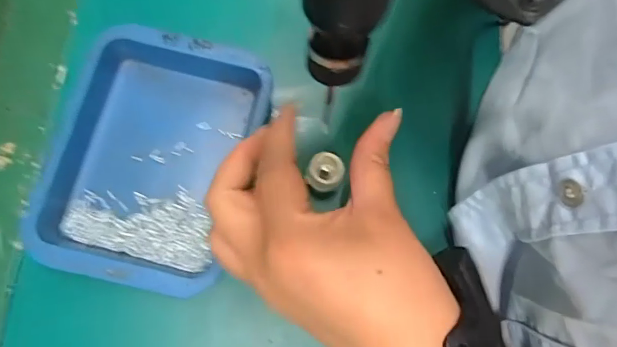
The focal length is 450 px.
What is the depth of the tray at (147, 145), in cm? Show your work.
Opposite edges: (186, 35), (107, 280)
Real size ≈ 16.3 cm
Size in the image = √((186 - 107)² + (280 - 35)²) = 257 px
Distance from the camera = focal length × real size / size in the image = 450 × 16.3 / 257 = 28.5 cm
